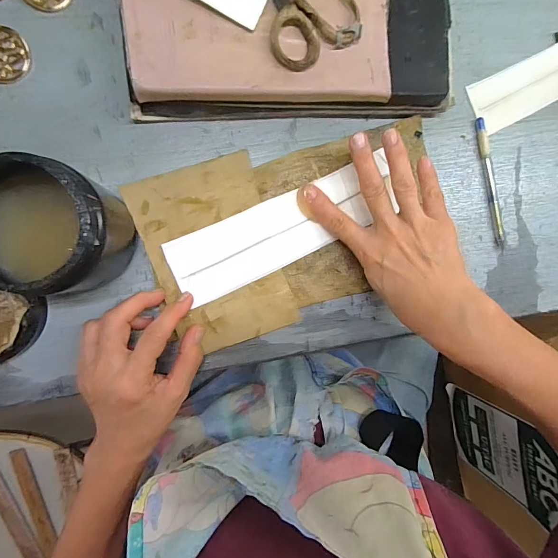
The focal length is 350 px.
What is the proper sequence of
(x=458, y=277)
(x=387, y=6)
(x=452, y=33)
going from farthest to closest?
(x=452, y=33), (x=387, y=6), (x=458, y=277)

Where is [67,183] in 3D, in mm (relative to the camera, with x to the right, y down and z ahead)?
(-133, -60, 220)

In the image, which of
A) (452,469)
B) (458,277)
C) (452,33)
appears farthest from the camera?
(452,469)

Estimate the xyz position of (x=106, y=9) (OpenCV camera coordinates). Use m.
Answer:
(-0.156, -0.245, 0.320)

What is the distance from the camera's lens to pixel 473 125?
37.0 cm

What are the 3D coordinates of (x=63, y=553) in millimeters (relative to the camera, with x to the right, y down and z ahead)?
(-178, 227, 284)

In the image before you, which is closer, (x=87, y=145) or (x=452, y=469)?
(x=87, y=145)

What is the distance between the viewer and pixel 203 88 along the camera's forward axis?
295 mm

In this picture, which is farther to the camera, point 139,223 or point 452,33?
point 452,33

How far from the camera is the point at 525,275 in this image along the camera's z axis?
38.5cm

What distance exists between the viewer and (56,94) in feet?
1.038

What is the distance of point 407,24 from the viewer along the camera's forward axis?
12.44 inches

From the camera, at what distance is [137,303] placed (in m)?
0.296

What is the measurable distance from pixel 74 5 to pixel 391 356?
20.92 inches

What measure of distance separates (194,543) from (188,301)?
0.176 metres

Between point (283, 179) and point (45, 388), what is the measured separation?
0.293 m

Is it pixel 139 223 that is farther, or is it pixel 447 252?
pixel 139 223

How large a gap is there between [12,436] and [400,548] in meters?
0.560

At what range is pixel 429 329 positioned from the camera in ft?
0.909

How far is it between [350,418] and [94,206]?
1.020 feet

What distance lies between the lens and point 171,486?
0.253 meters

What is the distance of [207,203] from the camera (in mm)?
323

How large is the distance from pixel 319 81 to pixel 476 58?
0.645 feet
